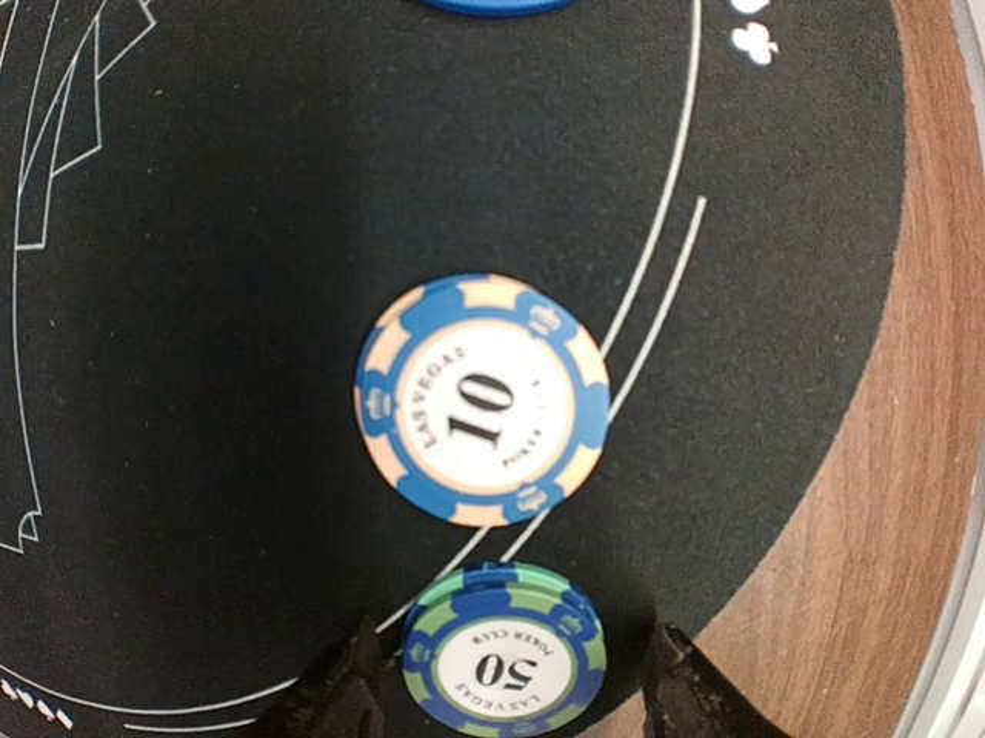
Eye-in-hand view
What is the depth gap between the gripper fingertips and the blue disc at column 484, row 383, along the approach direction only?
1.0 centimeters
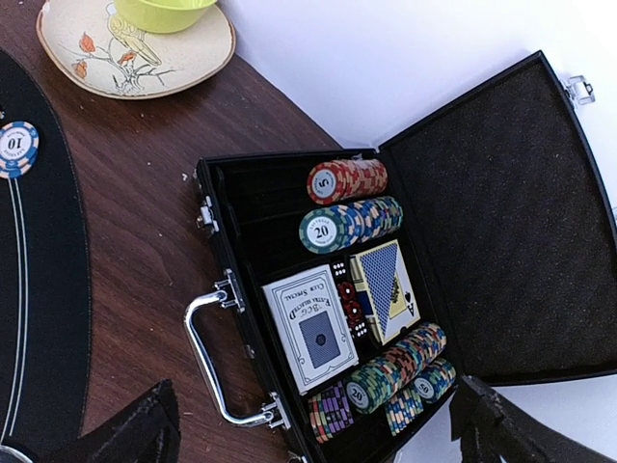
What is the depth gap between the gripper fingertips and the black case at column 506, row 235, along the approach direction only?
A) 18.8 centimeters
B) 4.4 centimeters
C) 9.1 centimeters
A
